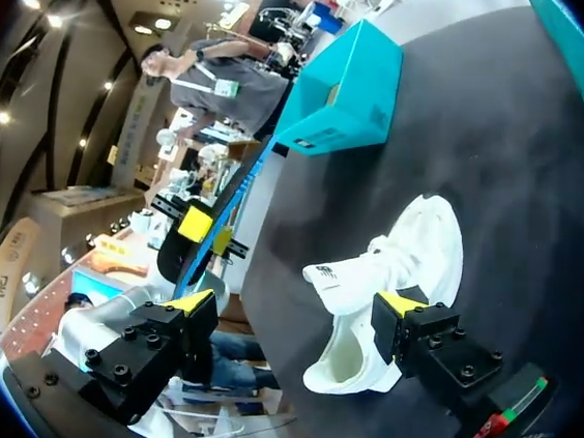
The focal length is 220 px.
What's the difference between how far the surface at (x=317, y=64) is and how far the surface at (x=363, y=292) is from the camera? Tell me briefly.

By about 39.4 cm.

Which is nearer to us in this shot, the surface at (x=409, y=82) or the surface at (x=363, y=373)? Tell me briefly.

the surface at (x=363, y=373)

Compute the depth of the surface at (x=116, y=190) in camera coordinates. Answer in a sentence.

I'd say 560.7 cm.

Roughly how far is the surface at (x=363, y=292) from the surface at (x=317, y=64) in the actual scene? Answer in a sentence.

I'd say 69.8 cm.

